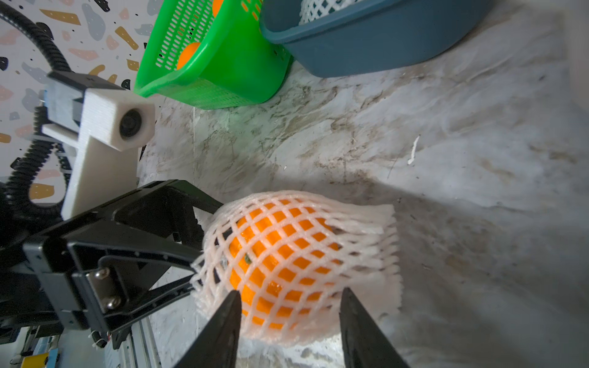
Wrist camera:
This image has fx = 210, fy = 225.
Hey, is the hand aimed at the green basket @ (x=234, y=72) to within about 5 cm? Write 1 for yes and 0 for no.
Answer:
0
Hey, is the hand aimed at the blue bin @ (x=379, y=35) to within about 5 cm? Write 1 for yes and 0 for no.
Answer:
0
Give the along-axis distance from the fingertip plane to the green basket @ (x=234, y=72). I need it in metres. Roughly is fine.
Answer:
0.16 m forward.
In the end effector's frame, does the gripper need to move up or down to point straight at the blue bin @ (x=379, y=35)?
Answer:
You'd move up.
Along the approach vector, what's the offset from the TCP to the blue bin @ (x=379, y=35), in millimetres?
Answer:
Estimated 93 mm.
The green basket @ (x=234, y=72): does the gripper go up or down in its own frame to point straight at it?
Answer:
It's up in the gripper's frame.
